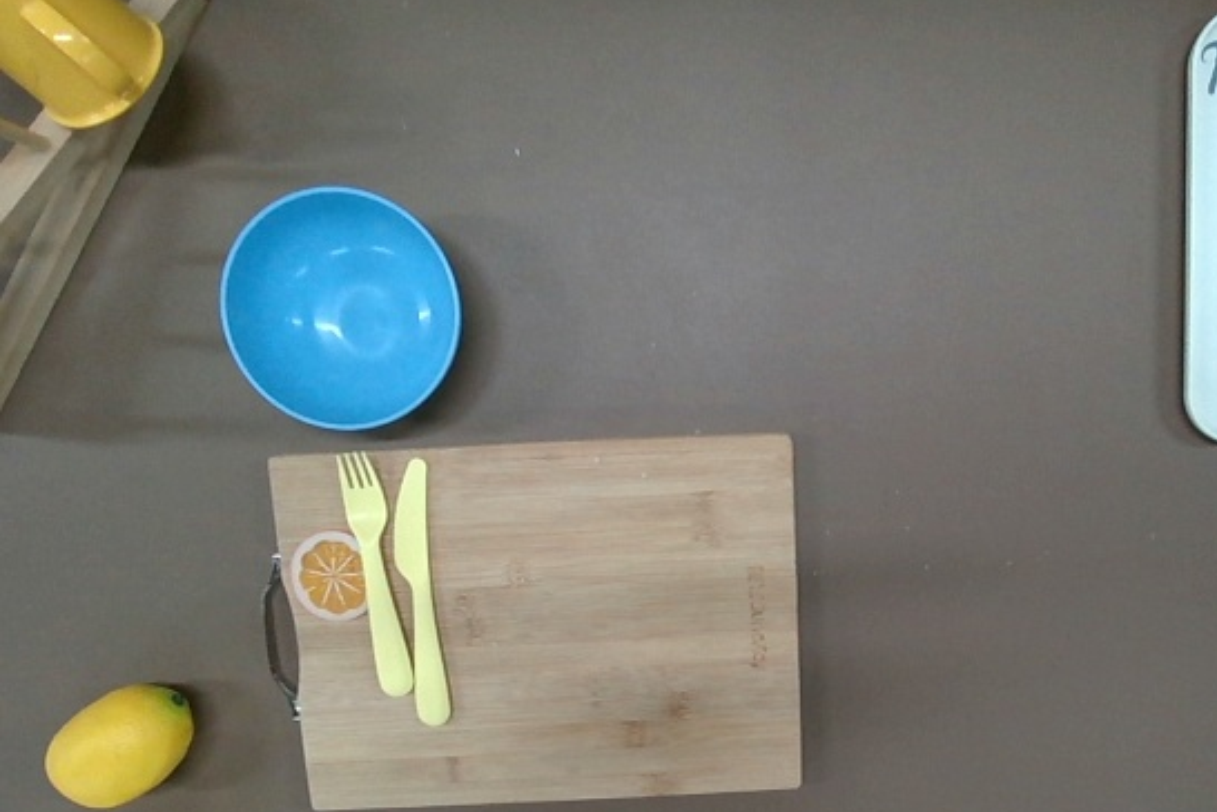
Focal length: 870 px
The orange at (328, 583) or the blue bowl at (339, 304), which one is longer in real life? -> blue bowl
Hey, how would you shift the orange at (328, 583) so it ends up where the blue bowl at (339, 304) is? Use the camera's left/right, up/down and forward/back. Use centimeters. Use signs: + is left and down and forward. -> -1.7, -17.1, -2.3
